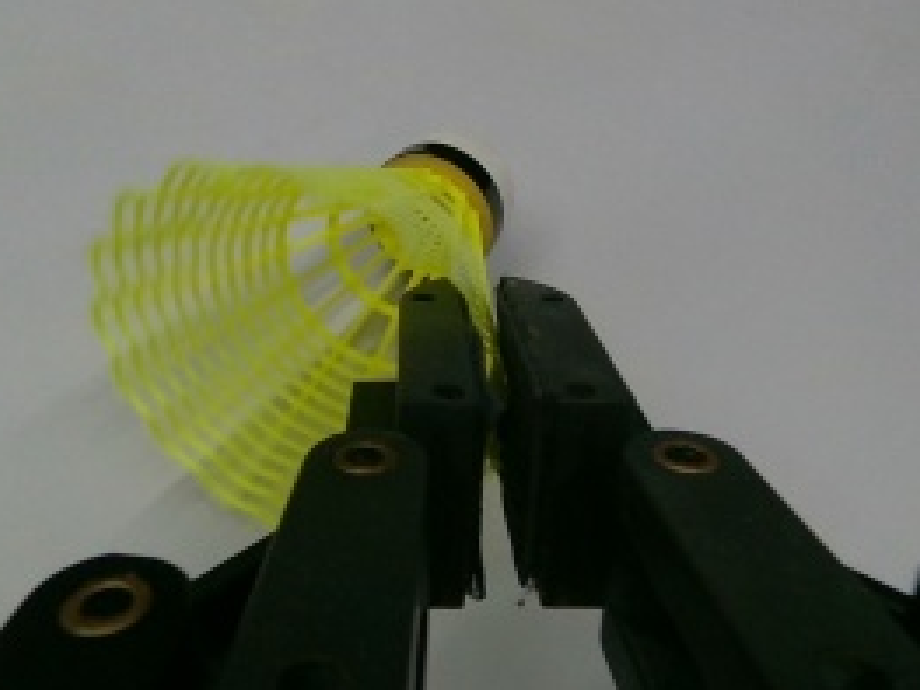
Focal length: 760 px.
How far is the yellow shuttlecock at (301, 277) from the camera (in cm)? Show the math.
Actual span ~ 7.4 cm
Opposite edges: (136, 408), (460, 152)
Span in pixels = sqrt((460 - 136)**2 + (408 - 152)**2) = 413 px
Distance = focal length * actual span / span in pixels = 760 * 7.4 / 413 = 13.6 cm
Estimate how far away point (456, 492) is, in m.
0.080
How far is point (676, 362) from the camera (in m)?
0.145
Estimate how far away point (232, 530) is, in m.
0.124
